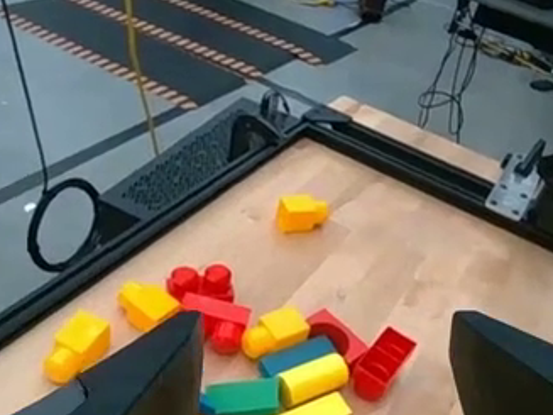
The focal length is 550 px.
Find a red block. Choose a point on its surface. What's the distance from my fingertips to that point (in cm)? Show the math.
Where the fingertips would meet: pixel (327, 346), depth ≈ 11.0 cm
Red block: pixel (327, 327), depth ≈ 51.8 cm
Ahead = object depth - fingertip depth = 51.8 - 11.0 = 40.8 cm
Right of the fingertips ≈ 3.7 cm
Down from the fingertips ≈ 5.4 cm
Straight-line distance = √(ahead² + right² + down²) = √(40.8² + 3.7² + 5.4²) = 41.3 cm
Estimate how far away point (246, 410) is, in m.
0.446
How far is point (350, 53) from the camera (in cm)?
328.8
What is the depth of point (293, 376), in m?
0.461
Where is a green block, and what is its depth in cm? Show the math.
Pixel: (240, 398)
Opposite edges: (209, 403), (278, 398)
Span in pixels = √((278 - 209)² + (403 - 398)²) = 69 px
Actual span ≈ 5.7 cm
Distance from the camera = focal length · actual span / span in pixels = 550 · 5.7 / 69 = 45.4 cm
